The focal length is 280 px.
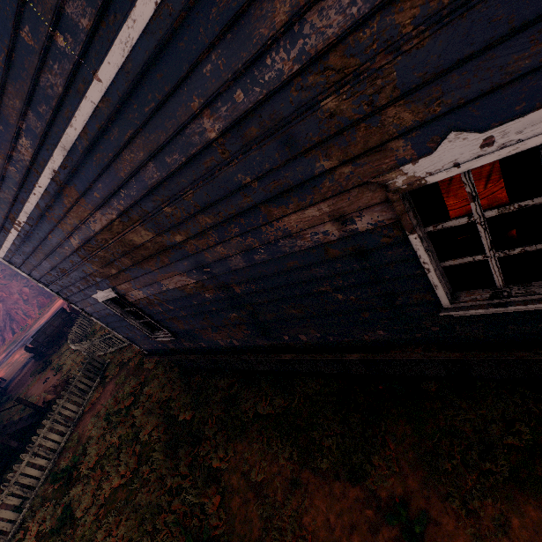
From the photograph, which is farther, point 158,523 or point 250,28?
point 158,523

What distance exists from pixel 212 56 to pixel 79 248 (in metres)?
3.88

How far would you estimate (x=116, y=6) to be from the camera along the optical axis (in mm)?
1771

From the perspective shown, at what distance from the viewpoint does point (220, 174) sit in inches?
97.4

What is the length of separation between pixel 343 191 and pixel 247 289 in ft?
6.46

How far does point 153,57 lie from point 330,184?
5.01ft

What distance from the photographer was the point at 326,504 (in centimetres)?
407

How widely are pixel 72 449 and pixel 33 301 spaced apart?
43.1 m

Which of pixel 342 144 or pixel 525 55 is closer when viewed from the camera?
pixel 525 55

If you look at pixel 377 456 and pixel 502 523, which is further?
pixel 377 456

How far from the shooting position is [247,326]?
4616mm

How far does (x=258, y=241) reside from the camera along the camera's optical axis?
2.98 m

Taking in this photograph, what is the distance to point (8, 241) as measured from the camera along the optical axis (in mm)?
5169

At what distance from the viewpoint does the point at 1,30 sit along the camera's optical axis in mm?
2131

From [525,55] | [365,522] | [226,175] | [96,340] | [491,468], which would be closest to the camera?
[525,55]

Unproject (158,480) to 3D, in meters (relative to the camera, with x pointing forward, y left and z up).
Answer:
(6.10, 2.44, -4.53)

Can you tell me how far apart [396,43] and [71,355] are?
19807 mm

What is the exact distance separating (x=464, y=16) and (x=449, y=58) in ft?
0.54

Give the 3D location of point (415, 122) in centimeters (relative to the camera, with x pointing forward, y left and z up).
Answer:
(172, -88, 91)

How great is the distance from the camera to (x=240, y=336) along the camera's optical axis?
4.99 meters

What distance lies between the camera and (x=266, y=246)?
301cm

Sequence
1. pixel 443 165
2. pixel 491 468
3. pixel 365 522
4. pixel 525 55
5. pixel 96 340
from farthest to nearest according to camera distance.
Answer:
pixel 96 340
pixel 365 522
pixel 491 468
pixel 443 165
pixel 525 55

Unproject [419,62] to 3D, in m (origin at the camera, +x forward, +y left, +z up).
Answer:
(1.51, -0.79, 1.12)
